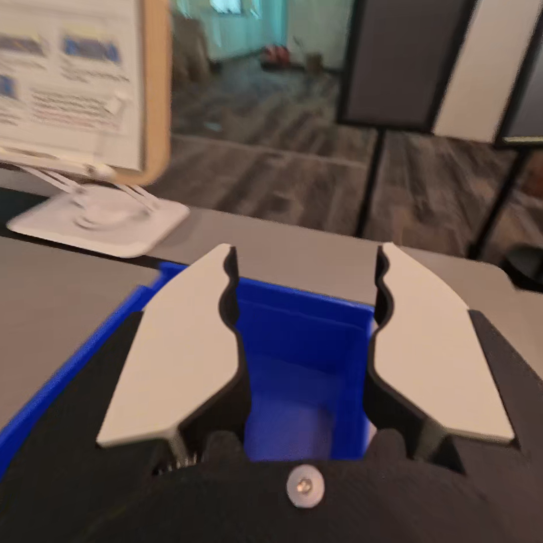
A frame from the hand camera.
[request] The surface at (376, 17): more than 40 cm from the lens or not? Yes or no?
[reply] Yes.
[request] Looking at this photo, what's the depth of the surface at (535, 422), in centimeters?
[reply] 5.7 cm.
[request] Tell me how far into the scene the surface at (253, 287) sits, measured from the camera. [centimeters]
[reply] 31.3 cm.
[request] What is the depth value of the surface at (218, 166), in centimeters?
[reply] 254.6 cm.
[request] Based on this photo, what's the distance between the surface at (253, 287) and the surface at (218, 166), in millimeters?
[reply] 2410 mm.
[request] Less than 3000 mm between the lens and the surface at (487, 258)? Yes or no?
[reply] Yes.
